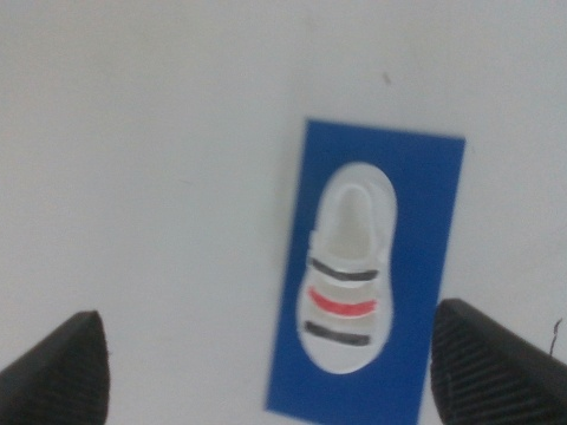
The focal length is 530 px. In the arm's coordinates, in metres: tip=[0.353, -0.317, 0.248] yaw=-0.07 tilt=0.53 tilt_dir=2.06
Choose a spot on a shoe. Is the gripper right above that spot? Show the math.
Shoe: pixel (347, 272)
Where the gripper would land: (375, 277)
Gap right in the picture ~ -0.014 m
Gap up in the picture ~ 0.004 m
Picture right, in the arm's axes = (cos(yaw), sin(yaw)) = (cos(-0.07), sin(-0.07)) = (0.998, -0.070)
Picture up, in the arm's axes = (-sin(yaw), cos(yaw)) = (0.070, 0.998)
Move = gap right * picture right + gap up * picture up = -0.014 * (0.998, -0.070) + 0.004 * (0.070, 0.998) = (-0.014, 0.005) m
New position = tip + move = (0.353, -0.317) + (-0.014, 0.005) = (0.339, -0.312) m
Distance to move = sqrt((-0.014)**2 + 0.005**2) = 0.015 m
Lined up (within 0.02 m)? 0.015 < 0.02, so yes
